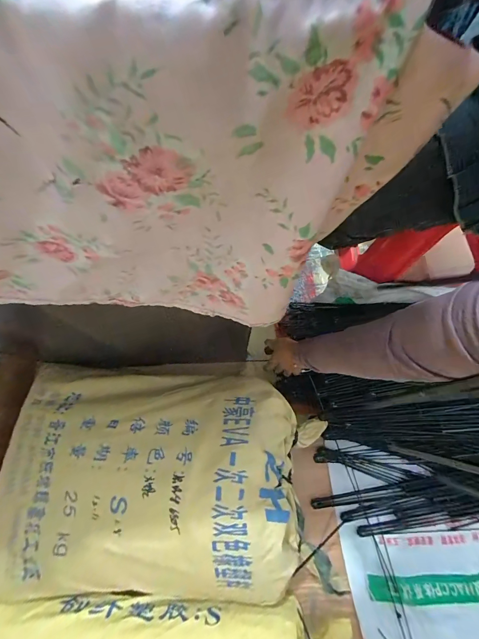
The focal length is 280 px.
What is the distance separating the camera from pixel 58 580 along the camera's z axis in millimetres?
530

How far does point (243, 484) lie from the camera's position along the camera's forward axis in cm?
47.6

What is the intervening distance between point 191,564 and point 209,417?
23.1 centimetres

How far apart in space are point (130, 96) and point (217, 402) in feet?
1.776

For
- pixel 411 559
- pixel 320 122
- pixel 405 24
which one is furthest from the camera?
pixel 411 559

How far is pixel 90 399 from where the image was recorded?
0.643 metres

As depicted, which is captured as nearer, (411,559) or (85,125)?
(85,125)

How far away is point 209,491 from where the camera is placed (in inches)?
18.97

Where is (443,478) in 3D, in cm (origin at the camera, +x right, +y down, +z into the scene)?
(50.6, 39.4, 69.6)

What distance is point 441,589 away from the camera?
660 millimetres

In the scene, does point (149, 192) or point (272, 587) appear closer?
point (149, 192)

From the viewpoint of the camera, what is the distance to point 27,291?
9.09 inches

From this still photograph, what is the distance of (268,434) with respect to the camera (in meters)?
0.544

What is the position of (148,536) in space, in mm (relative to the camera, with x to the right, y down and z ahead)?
(-155, 371, 494)

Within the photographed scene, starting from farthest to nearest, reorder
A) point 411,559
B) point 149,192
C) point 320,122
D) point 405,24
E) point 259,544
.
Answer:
point 411,559
point 259,544
point 149,192
point 320,122
point 405,24

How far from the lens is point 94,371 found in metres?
0.709

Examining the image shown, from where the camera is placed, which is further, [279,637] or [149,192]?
[279,637]

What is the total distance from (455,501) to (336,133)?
93.5cm

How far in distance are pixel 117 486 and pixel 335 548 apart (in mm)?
536

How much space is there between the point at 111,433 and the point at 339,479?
56.2 cm

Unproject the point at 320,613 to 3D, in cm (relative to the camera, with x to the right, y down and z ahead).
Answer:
(18.3, 66.1, 64.1)

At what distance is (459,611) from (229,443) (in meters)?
0.747

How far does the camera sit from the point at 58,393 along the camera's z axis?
65.1 centimetres
